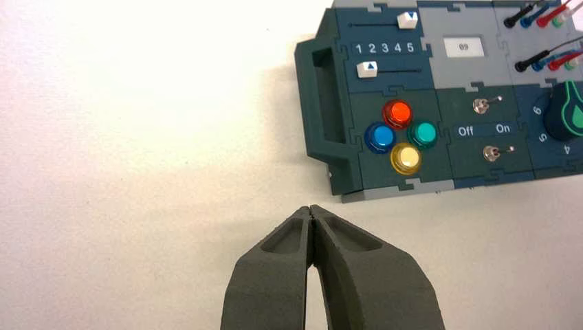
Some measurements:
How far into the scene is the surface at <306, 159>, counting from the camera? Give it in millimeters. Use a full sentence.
The surface at <306, 159> appears at a camera distance of 378 millimetres.
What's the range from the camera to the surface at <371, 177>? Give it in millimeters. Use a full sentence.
The range from the camera to the surface at <371, 177> is 297 millimetres.
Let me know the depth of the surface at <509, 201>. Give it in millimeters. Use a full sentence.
In this image, the depth of the surface at <509, 201> is roughly 412 millimetres.
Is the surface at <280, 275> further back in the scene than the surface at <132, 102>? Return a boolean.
False
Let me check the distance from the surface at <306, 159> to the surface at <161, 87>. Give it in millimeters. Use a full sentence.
The surface at <306, 159> and the surface at <161, 87> are 201 millimetres apart.
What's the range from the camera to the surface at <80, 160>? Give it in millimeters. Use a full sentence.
Relative to the camera, the surface at <80, 160> sits at a depth of 339 millimetres.
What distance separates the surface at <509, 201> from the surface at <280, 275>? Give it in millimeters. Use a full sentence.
The real-world distance between the surface at <509, 201> and the surface at <280, 275> is approximately 457 millimetres.
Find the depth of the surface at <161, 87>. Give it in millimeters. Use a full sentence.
The distance between the lens and the surface at <161, 87> is 368 millimetres.
